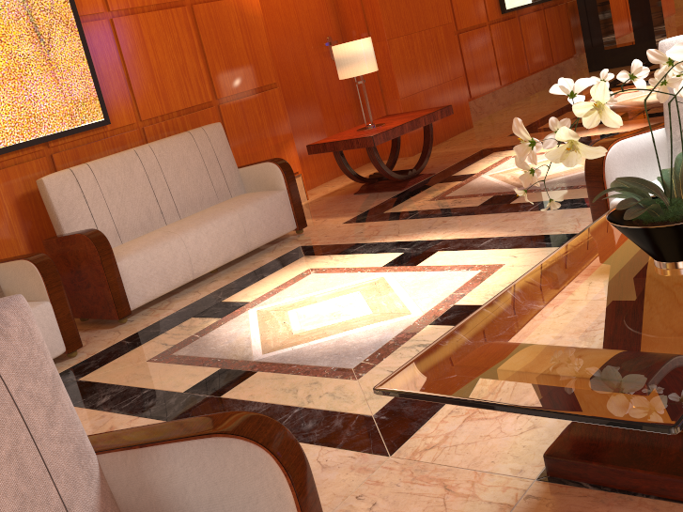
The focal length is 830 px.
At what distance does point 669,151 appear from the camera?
383cm

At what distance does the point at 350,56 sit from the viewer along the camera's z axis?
6.71m

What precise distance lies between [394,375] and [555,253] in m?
0.90

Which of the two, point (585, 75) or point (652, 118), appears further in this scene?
point (585, 75)

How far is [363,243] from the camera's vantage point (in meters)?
5.47

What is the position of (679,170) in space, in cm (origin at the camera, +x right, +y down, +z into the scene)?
(95, -24, 237)

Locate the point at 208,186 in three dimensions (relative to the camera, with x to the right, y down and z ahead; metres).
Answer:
(-0.97, -0.50, 6.00)

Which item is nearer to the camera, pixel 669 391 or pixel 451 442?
pixel 669 391

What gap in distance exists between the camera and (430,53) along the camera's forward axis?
28.9ft

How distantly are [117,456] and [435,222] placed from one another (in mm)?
3979

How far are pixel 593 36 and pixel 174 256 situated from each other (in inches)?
341

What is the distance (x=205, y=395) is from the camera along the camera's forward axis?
3.58 m

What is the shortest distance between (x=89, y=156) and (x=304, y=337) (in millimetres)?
2527

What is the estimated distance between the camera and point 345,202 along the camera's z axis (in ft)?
22.9

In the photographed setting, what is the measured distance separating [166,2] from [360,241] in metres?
2.43

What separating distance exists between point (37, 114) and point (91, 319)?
1.37 metres

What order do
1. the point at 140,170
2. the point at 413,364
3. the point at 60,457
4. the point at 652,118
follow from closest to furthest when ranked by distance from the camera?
the point at 60,457 < the point at 413,364 < the point at 140,170 < the point at 652,118

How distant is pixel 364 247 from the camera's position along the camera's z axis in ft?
17.6

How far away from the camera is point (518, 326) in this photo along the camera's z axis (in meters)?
2.18

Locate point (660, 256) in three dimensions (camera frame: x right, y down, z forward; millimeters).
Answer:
(873, 2, 2305)

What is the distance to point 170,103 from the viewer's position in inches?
245

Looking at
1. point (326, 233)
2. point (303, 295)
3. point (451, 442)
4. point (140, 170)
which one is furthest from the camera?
point (326, 233)

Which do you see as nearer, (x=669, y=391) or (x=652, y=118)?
(x=669, y=391)
